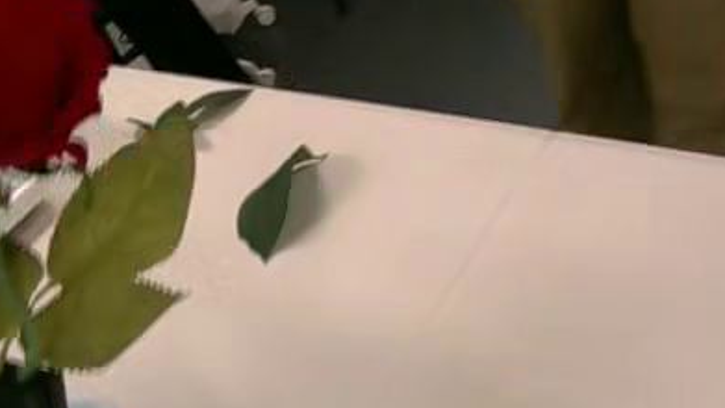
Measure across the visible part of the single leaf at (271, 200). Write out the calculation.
Physical size ~ 9.0 cm
Edges: (249, 245), (300, 146)
Size in pixels = sqrt((300 - 249)**2 + (245 - 146)**2) = 111 px
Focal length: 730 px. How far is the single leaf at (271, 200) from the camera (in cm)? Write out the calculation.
Distance from the camera = focal length * physical size / size in pixels = 730 * 9.0 / 111 = 59.2 cm
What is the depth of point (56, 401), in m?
0.268
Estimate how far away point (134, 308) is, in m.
0.258
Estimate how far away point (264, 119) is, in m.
0.706
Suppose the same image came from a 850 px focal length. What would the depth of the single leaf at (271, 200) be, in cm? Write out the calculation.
Distance from the camera = focal length * physical size / size in pixels = 850 * 9.0 / 111 = 68.9 cm
